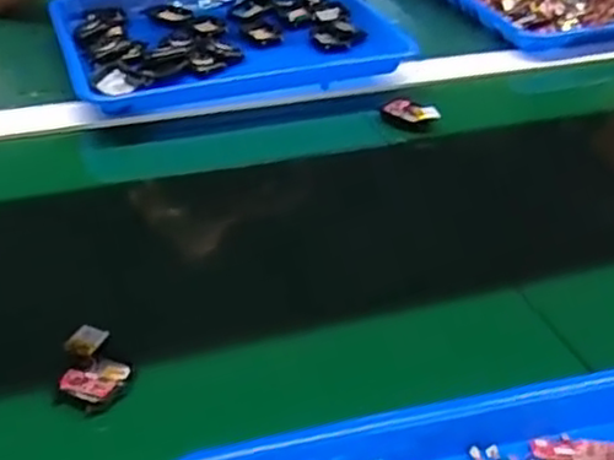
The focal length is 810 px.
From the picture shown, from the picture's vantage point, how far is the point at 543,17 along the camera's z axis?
0.893 m

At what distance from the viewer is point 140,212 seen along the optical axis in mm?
1166

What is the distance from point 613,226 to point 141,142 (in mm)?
965

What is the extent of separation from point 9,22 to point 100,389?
0.560 meters

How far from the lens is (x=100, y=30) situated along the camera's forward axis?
2.592 ft

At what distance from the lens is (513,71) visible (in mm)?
850

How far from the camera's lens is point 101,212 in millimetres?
1155

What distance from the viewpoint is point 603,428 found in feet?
1.575

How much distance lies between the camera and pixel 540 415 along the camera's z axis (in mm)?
479

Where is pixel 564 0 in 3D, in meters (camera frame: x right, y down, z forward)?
(0.294, -0.263, 0.932)

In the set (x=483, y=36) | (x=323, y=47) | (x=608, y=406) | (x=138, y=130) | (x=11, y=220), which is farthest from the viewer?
(x=11, y=220)

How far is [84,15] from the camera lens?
0.826 m

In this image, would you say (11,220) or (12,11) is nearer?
(12,11)

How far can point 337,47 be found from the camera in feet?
2.662

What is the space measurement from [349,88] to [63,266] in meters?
0.565

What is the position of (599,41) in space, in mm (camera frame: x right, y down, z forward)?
(320, -207, 893)

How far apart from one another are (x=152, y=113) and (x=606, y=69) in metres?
0.474

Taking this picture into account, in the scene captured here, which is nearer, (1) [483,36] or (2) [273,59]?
(2) [273,59]

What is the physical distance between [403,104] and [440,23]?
0.294 metres

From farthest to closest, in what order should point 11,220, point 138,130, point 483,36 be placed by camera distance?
1. point 11,220
2. point 483,36
3. point 138,130

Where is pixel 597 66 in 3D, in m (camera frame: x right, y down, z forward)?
(0.303, -0.171, 0.854)

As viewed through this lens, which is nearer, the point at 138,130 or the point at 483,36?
the point at 138,130

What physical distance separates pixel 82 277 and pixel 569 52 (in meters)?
0.720
